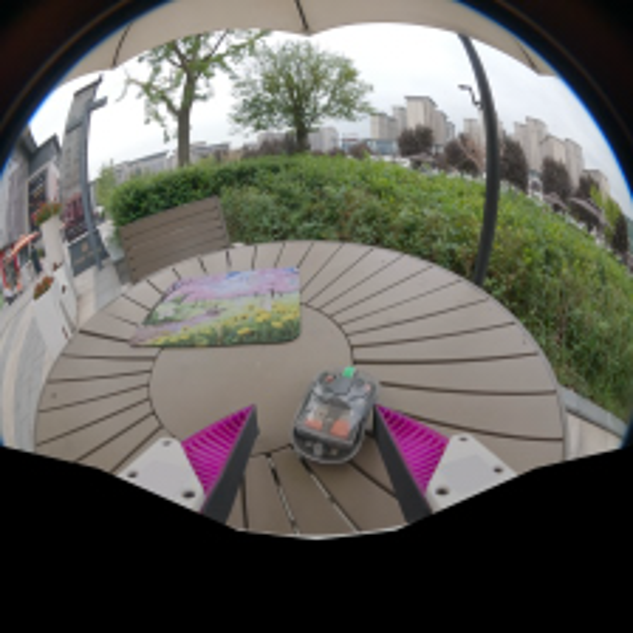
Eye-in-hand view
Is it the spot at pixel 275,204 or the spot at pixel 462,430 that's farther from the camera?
The spot at pixel 275,204.
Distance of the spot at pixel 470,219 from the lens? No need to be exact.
1.2 meters.
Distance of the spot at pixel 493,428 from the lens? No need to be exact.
0.2 meters.
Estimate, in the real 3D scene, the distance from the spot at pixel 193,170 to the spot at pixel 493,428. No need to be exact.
3.9 meters.
